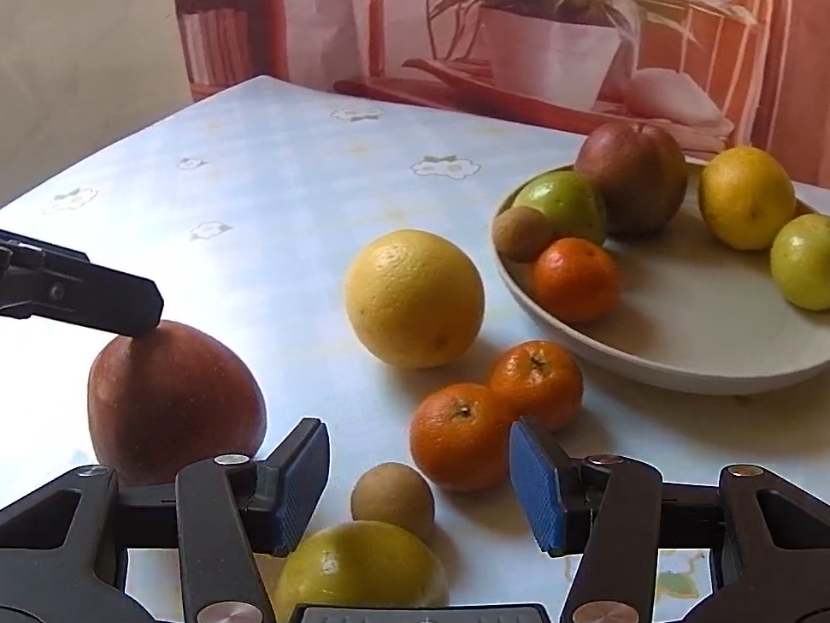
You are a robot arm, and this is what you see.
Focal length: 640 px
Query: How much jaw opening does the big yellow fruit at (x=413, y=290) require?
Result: 5.5 cm
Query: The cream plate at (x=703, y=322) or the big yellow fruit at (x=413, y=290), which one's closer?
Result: the big yellow fruit
